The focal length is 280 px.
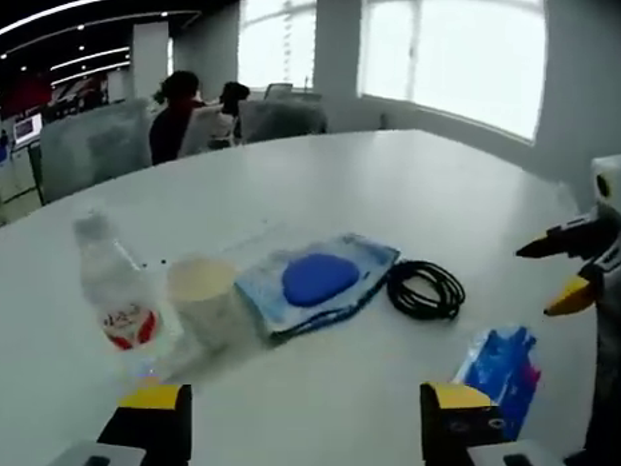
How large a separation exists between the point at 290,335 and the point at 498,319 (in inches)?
10.77

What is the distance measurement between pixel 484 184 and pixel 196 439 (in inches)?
37.30

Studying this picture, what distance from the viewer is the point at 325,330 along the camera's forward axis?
0.301 m

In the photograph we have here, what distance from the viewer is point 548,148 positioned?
156.2 centimetres

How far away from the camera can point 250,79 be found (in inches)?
162.84

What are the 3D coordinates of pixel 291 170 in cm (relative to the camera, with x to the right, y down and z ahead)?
(-5.2, -17.3, 77.0)

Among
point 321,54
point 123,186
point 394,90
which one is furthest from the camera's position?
point 321,54

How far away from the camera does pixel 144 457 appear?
0.048 m

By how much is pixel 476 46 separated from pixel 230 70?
13.353 ft

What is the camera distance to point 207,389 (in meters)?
0.230

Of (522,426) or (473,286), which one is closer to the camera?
(522,426)

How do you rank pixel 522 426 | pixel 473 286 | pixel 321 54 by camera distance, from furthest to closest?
1. pixel 321 54
2. pixel 473 286
3. pixel 522 426

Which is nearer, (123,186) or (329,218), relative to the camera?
(329,218)

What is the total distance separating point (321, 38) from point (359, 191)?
323.9 centimetres

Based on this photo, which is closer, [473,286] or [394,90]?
[473,286]

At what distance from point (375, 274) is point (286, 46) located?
13.267 feet

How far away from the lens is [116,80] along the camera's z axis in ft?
14.015

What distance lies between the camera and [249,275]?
36.1cm

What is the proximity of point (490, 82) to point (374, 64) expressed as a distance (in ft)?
4.179

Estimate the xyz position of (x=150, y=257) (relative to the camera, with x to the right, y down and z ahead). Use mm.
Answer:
(-265, 36, 413)

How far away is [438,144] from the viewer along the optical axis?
1259mm

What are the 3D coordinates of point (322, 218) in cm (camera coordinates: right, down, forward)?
(2.2, -2.7, 52.8)

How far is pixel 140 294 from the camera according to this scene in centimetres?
18.7
